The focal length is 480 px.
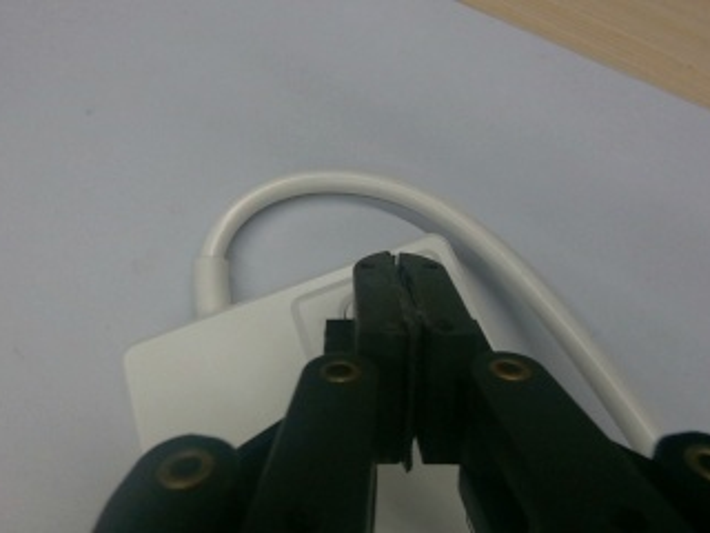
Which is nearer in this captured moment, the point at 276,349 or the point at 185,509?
the point at 185,509

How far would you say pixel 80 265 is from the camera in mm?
151

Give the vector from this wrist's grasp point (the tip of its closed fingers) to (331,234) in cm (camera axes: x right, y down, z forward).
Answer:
(-1.5, -1.6, 3.7)

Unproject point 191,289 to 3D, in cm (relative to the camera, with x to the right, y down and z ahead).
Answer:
(-5.0, 0.7, 14.6)

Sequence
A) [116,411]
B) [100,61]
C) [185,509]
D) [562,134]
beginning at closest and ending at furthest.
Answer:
[185,509] < [116,411] < [562,134] < [100,61]

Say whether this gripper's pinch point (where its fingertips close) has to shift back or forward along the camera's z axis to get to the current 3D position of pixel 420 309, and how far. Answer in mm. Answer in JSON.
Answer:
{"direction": "back", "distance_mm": 31}

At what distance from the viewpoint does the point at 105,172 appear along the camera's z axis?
0.163m

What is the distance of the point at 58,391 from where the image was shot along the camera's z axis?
13.7cm

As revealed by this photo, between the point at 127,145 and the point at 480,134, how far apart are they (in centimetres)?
12.1

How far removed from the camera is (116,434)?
0.434 feet

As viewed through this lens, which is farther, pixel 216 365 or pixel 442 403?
pixel 216 365

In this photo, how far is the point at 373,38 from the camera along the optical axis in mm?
177

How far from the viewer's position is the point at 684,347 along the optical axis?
13.2 cm

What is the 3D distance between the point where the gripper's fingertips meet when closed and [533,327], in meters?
0.049

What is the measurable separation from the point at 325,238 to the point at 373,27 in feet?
0.287

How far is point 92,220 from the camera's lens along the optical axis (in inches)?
6.16

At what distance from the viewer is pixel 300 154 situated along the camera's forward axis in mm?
161

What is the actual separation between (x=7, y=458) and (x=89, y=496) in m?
0.027

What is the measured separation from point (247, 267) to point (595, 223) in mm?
107

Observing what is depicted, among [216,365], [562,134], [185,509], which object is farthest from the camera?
[562,134]

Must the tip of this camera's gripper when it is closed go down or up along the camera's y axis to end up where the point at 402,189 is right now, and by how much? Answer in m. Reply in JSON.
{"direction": "up", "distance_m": 0.029}

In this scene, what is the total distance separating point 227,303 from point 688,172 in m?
0.147

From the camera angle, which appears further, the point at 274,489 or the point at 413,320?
the point at 413,320

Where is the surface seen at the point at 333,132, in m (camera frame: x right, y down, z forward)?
(-0.007, -0.046, 0.164)

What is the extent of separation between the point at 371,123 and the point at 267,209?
0.047m

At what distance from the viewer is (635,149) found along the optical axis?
0.155 m

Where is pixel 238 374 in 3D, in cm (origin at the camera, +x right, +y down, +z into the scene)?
(-2.7, 2.5, 11.1)
